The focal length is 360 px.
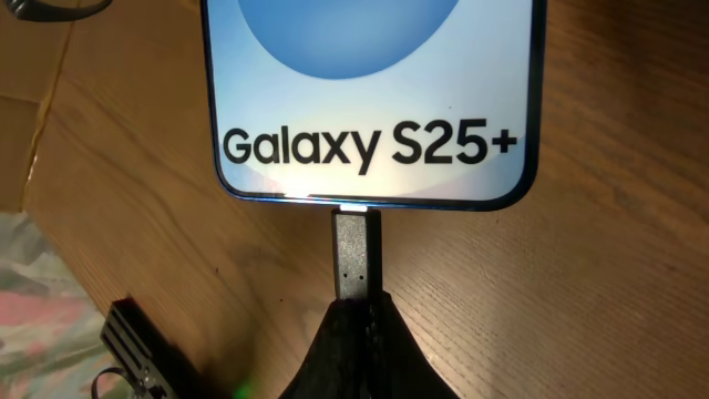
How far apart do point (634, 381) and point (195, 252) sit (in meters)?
0.42

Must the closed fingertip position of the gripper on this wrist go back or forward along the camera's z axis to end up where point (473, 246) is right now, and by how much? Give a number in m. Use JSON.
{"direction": "forward", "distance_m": 0.182}

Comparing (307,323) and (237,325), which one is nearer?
(307,323)

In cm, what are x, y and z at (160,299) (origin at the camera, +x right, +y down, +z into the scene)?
(-24.2, 12.9, 45.3)

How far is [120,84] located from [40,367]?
2.511 ft

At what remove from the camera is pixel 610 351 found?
0.769 ft

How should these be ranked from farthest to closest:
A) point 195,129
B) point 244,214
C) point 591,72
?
point 195,129 → point 244,214 → point 591,72

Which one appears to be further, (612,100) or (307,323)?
(307,323)

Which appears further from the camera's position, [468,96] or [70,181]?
[70,181]

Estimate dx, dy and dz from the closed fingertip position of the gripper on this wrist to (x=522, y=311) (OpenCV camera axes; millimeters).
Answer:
(125, 48, 165)

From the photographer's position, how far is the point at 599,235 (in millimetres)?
239

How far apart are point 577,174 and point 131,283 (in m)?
0.53

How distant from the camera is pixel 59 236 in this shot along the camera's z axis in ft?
1.91

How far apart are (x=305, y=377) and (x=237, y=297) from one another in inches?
14.08

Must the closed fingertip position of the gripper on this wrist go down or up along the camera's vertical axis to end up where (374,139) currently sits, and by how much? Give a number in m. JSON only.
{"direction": "up", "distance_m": 0.046}

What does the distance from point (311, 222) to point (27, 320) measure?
0.82 metres

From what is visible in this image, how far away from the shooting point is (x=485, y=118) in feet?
0.21

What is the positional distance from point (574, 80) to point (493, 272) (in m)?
0.15

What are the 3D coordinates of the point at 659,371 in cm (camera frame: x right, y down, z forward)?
(19.3, 10.9, 22.3)

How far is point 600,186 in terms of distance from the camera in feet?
0.79

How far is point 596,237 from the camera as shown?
24.0 cm

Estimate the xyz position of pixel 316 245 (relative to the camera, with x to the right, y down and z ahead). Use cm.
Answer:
(-3.3, 4.5, 34.5)

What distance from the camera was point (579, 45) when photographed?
9.71 inches

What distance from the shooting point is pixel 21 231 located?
26.70 inches

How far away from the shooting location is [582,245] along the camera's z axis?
24.4cm

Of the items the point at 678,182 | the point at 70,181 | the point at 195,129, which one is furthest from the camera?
the point at 70,181

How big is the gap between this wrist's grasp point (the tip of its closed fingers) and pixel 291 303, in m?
0.28
